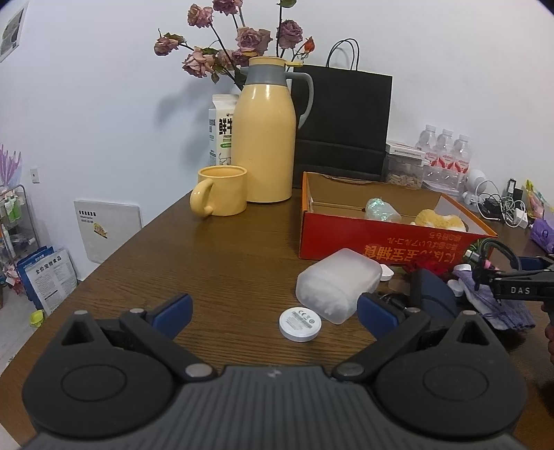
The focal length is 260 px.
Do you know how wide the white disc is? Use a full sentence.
The real-world width of the white disc is close to 4.1cm.
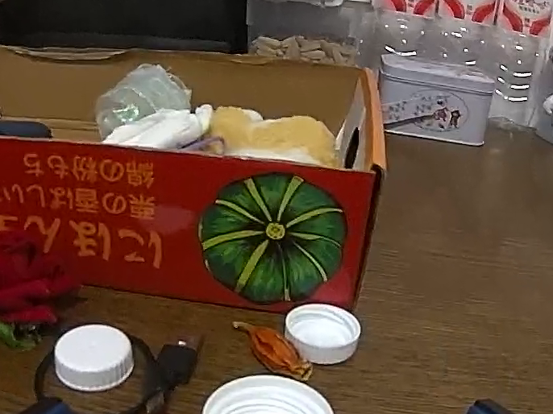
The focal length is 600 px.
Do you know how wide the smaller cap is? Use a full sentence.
The real-world width of the smaller cap is close to 3.1cm.
